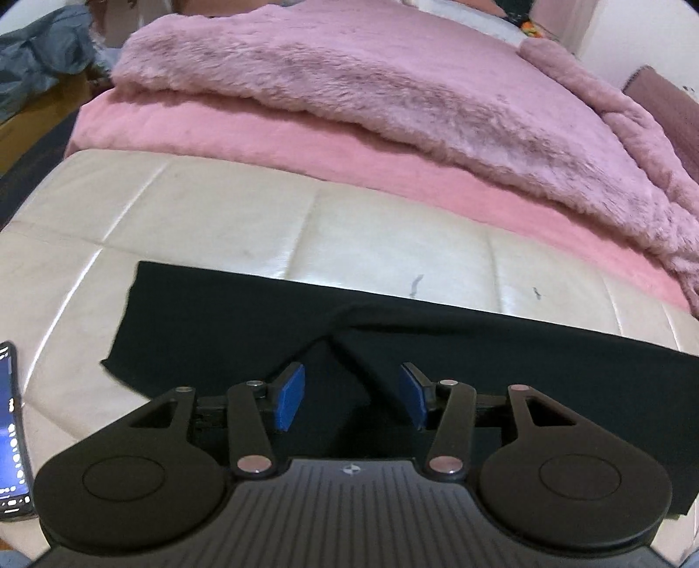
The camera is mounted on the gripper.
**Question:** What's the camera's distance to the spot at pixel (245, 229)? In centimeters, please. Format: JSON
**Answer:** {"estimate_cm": 28.9}

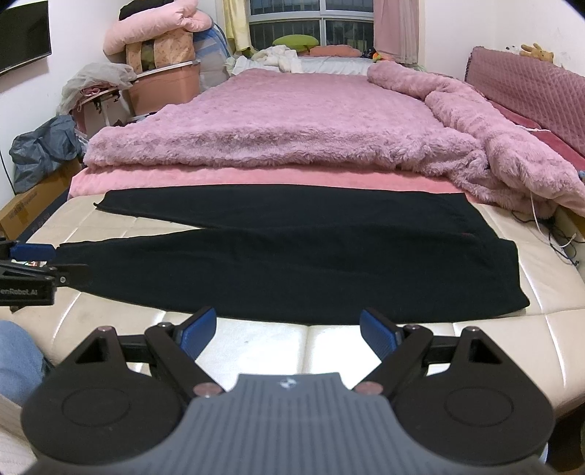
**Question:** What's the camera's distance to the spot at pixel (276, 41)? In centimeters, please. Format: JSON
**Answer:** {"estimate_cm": 201.2}

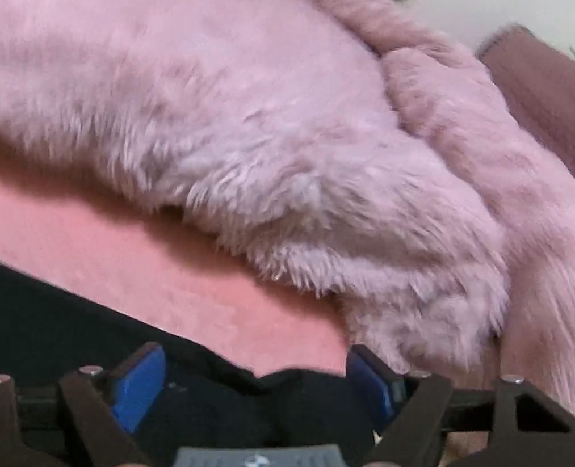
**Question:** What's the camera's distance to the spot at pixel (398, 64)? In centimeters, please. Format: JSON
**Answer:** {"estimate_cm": 82.1}

